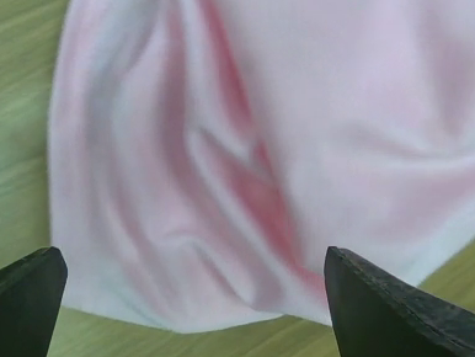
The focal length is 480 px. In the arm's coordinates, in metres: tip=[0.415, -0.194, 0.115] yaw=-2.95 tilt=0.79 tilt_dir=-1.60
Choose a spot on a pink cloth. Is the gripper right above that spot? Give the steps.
Pink cloth: pixel (227, 105)
Spot straight below the gripper: (159, 213)
Offset right in the image ~ 0.032 m
Offset up in the image ~ 0.053 m
Image right, in the arm's axes = (cos(yaw), sin(yaw)) = (cos(-2.95), sin(-2.95)) = (-0.982, -0.190)
Image up, in the arm's axes = (-sin(yaw), cos(yaw)) = (0.190, -0.982)
Move = offset right * image right + offset up * image up = 0.032 * (-0.982, -0.190) + 0.053 * (0.190, -0.982) = (-0.021, -0.058) m
Goal = tip + move = (0.415, -0.194) + (-0.021, -0.058) = (0.394, -0.252) m
Distance to move = sqrt((-0.021)**2 + (-0.058)**2) = 0.062 m
Lined up (within 0.02 m)? 0.062 >= 0.02, so no
